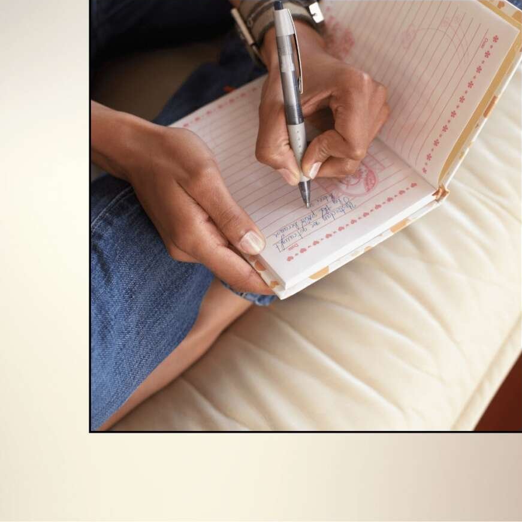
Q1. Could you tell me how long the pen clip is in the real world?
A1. 5.4 cm

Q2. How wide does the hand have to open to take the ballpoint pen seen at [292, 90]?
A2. 1.0 cm

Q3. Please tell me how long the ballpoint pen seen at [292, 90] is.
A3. 13.0 cm

